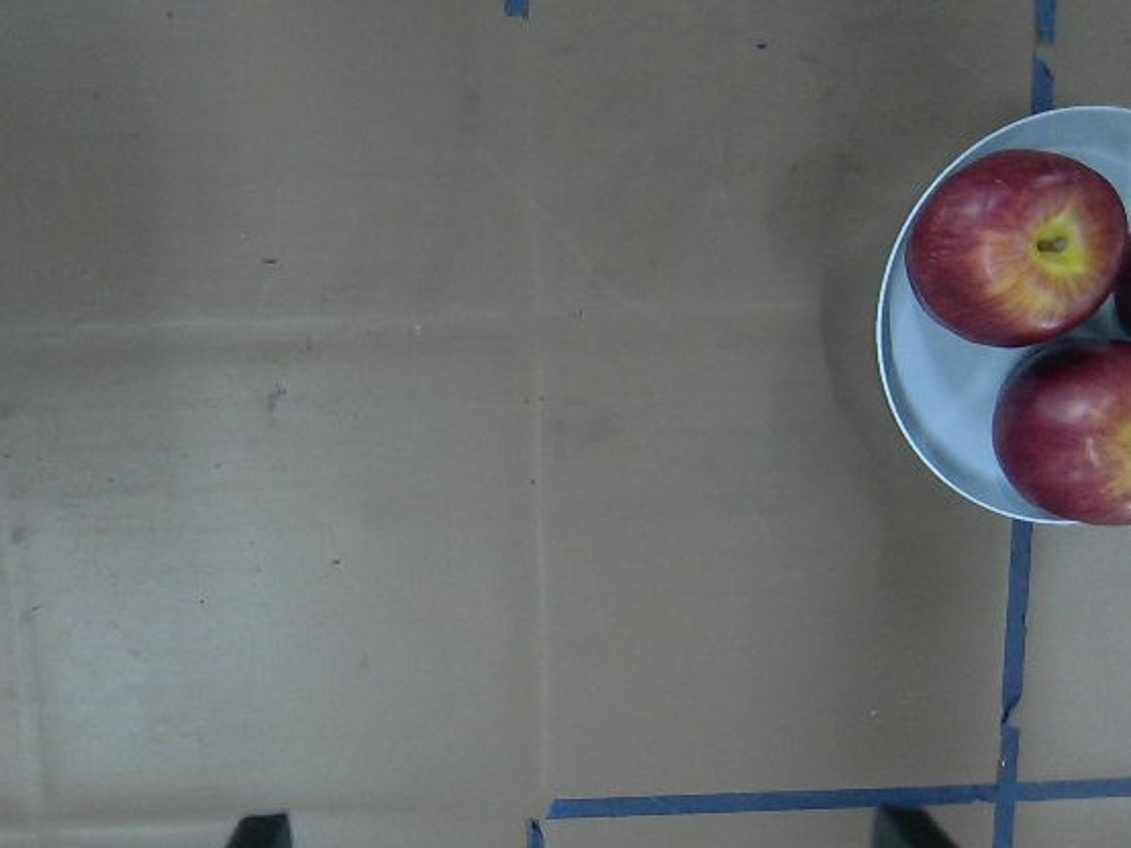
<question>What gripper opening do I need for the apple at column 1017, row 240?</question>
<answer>About 78 millimeters</answer>
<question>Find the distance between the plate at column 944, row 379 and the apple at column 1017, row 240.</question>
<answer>About 87 millimeters</answer>
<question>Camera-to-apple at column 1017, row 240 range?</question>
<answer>About 369 millimeters</answer>
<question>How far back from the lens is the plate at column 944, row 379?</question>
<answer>About 443 millimeters</answer>
